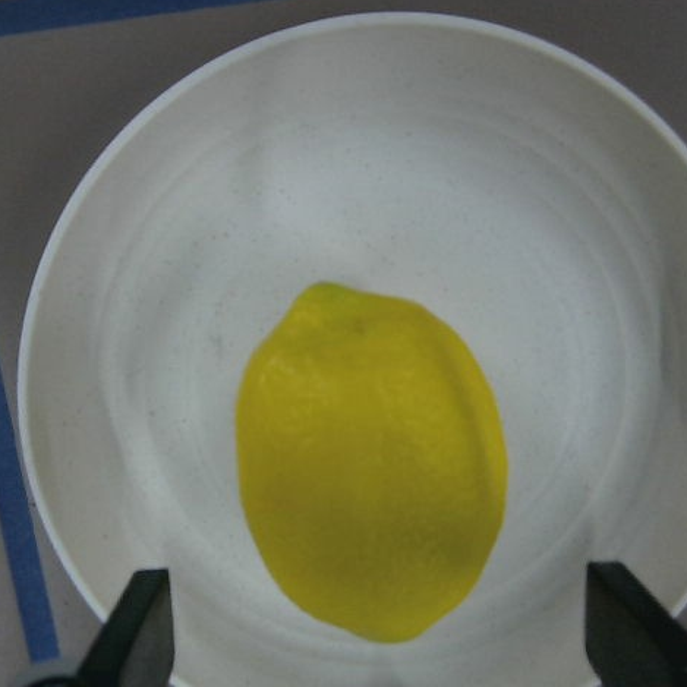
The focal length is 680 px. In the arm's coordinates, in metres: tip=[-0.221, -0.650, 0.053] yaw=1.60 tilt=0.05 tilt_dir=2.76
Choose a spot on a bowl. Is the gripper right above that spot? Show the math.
Bowl: at (446, 163)
Where the gripper would land: (373, 580)
Offset right in the picture ≈ 0.026 m
Offset up in the picture ≈ 0.103 m
Picture right, in the arm's axes = (cos(yaw), sin(yaw)) = (cos(1.60), sin(1.60)) = (-0.029, 1.000)
Picture up, in the arm's axes = (-sin(yaw), cos(yaw)) = (-1.000, -0.029)
Move = offset right · picture right + offset up · picture up = 0.026 · (-0.029, 1.000) + 0.103 · (-1.000, -0.029) = (-0.104, 0.023) m
Target = tip + move = (-0.221, -0.650) + (-0.104, 0.023) = (-0.325, -0.627) m
Length of the move = √((-0.104)² + 0.023²) = 0.107 m
Lined up (within 0.02 m)? 0.107 ≥ 0.02, so no
